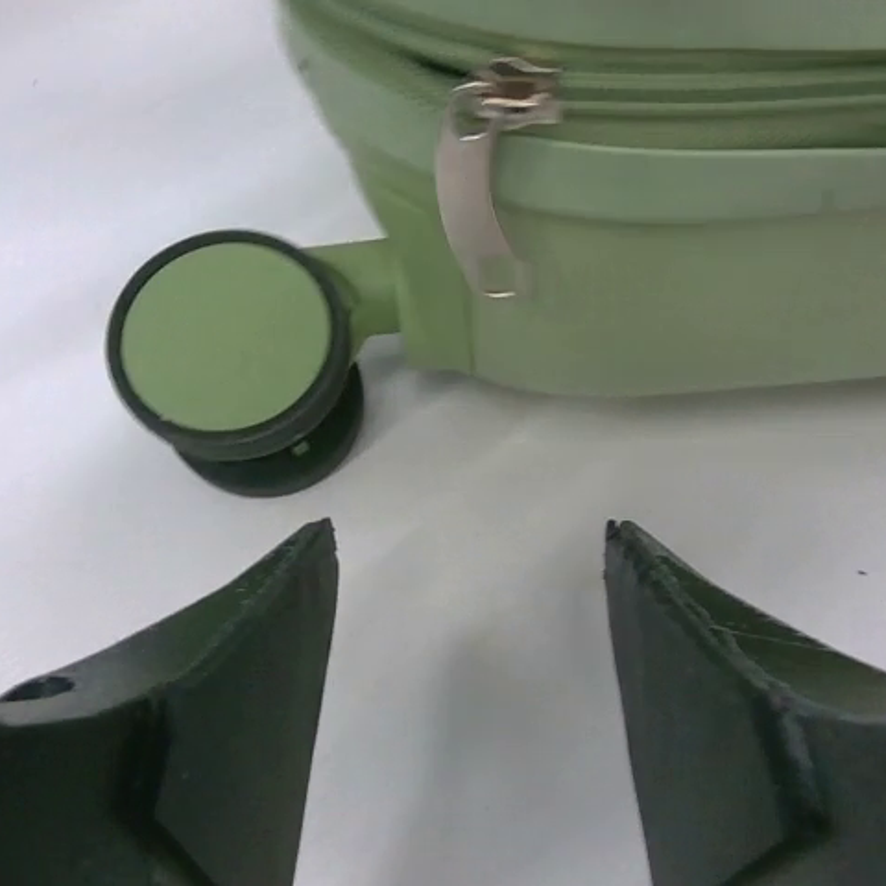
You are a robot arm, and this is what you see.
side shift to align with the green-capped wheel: left 5.5 centimetres
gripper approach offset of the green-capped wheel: 5.4 centimetres
